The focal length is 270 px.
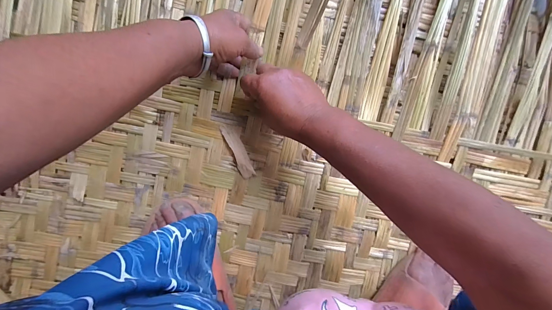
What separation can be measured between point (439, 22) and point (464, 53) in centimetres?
5.6

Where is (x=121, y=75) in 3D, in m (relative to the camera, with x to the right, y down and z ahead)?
(-0.113, -0.058, 0.194)

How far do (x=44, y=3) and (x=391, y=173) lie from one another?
0.461 m

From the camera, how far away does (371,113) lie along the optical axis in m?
0.403

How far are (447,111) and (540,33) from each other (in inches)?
6.91

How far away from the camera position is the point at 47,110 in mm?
154

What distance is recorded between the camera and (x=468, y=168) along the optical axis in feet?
1.331

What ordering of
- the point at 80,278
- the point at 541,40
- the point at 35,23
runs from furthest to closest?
the point at 541,40 > the point at 35,23 > the point at 80,278

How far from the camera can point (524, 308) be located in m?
0.173

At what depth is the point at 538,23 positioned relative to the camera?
0.395 meters

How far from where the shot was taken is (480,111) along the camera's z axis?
1.284ft

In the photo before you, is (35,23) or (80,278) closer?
(80,278)

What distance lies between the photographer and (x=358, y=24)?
374 millimetres

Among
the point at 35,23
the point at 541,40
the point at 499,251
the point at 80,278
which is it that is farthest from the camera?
the point at 541,40

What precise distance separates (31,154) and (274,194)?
30.1cm

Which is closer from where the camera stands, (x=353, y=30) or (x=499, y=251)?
(x=499, y=251)

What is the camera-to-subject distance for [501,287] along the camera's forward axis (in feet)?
0.612

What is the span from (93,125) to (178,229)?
0.105 m

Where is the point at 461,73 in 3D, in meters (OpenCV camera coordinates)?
(0.262, -0.115, 0.377)

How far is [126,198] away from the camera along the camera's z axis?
399mm

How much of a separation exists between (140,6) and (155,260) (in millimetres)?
329

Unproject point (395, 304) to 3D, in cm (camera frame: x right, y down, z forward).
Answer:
(11.0, 13.8, 24.6)
